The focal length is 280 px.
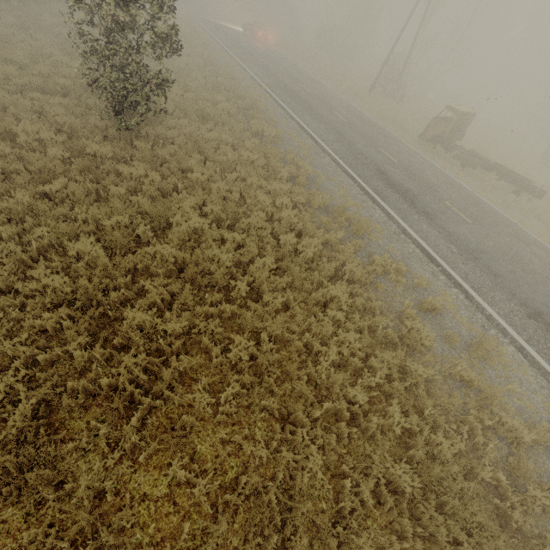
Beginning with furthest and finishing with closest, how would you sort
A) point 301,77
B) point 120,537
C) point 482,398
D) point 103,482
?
point 301,77, point 482,398, point 103,482, point 120,537

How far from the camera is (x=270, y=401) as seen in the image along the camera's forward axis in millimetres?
5078

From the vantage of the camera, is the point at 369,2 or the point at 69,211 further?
the point at 369,2

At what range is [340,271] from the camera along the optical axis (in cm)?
793

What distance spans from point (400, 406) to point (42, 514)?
551cm

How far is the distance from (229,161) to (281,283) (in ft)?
19.2

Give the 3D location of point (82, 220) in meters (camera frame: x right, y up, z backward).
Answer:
(-4.79, 1.35, -6.83)

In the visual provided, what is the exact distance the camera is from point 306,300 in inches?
275

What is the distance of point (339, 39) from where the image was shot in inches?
1352

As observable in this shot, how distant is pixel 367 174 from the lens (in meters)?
12.4

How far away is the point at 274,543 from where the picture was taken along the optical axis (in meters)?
3.71

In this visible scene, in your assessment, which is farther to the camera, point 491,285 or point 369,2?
point 369,2

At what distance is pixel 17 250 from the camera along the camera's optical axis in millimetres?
5434

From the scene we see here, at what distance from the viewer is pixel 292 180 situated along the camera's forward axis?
10812 mm

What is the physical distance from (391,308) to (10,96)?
47.4 feet

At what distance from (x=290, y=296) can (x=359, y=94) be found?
25.4m

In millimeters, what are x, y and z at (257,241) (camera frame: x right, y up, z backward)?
(-486, 936, -7582)

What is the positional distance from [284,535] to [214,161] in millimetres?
10389

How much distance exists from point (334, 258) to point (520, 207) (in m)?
13.9

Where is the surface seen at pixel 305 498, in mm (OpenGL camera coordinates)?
(425, -3109, -3834)

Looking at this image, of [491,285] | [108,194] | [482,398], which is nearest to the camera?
[482,398]

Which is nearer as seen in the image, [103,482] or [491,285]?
[103,482]

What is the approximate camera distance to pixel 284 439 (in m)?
4.71
